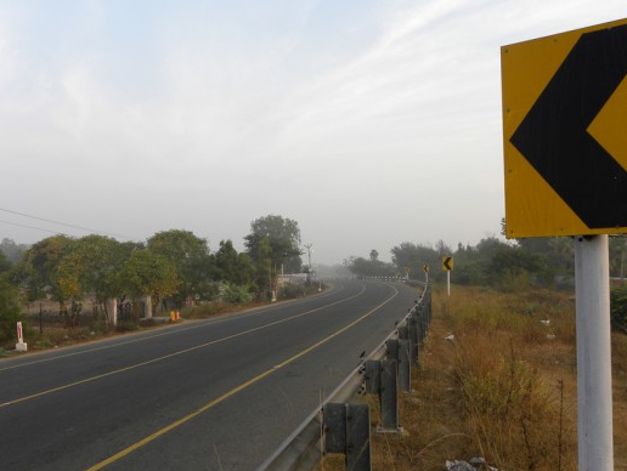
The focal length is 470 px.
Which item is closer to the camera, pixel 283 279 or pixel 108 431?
pixel 108 431

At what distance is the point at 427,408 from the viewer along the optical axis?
5950 millimetres

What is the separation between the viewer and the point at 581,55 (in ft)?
6.56

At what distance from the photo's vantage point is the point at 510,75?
2.17 m

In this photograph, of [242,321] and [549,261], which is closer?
[242,321]

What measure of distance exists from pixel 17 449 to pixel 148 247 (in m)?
36.1

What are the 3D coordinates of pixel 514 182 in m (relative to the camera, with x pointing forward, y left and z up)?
(2.07, -0.89, 0.23)

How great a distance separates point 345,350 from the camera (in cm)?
1203

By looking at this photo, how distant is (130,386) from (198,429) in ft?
11.0

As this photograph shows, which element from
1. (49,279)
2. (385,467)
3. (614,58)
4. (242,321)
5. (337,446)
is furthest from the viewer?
(49,279)

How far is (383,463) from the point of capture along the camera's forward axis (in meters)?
4.30

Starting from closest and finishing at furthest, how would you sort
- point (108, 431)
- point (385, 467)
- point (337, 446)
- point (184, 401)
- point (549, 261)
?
1. point (337, 446)
2. point (385, 467)
3. point (108, 431)
4. point (184, 401)
5. point (549, 261)

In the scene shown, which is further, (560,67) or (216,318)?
(216,318)

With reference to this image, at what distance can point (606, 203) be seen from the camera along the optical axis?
185cm

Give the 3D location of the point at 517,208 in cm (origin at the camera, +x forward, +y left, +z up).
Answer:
(206, -90, 12)

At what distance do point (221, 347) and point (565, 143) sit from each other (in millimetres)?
12453

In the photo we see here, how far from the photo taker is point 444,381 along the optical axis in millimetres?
7346

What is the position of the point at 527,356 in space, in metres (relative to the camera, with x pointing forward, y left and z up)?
(9.70, -4.48, -2.53)

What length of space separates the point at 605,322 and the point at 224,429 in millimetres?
5353

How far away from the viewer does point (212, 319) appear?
24801mm

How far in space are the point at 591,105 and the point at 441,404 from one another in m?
5.04

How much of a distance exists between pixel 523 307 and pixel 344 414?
1892cm

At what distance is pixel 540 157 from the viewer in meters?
2.02
